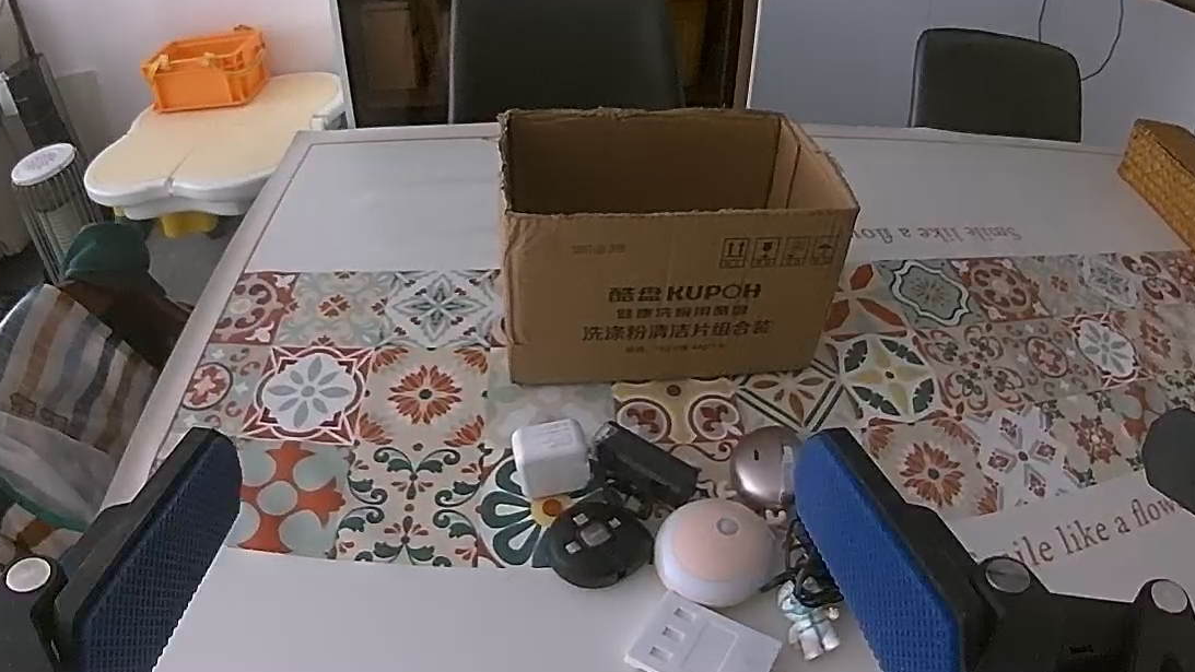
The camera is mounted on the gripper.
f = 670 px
Side to side, the width of the white cube charger at pixel (552, 458) is about 1.7 inches.
The estimated distance from the white cube charger at pixel (552, 458) to the cardboard box at pixel (662, 242) is 5.8 inches.
The cardboard box at pixel (662, 242) appears at a camera distance of 15.8 inches.
